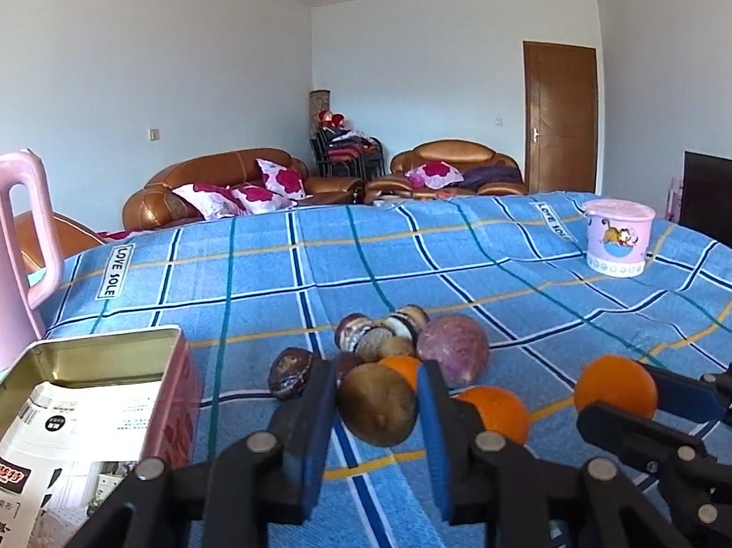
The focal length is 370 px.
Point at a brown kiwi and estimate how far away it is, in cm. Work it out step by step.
Location: (378, 404)
Edge pixels: (347, 374), (408, 436)
Span in pixels = sqrt((408 - 347)**2 + (436 - 374)**2) = 87 px
Physical span ~ 2.8 cm
Distance = focal length * physical span / span in pixels = 370 * 2.8 / 87 = 11.9 cm
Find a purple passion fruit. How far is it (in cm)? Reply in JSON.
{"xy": [453, 350], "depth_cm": 22.1}
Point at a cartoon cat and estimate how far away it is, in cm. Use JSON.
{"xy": [618, 237], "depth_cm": 38.9}
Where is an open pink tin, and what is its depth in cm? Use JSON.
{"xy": [82, 349], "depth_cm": 21.8}
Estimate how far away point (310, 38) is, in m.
4.06
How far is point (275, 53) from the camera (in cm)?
351.5
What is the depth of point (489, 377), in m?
0.24
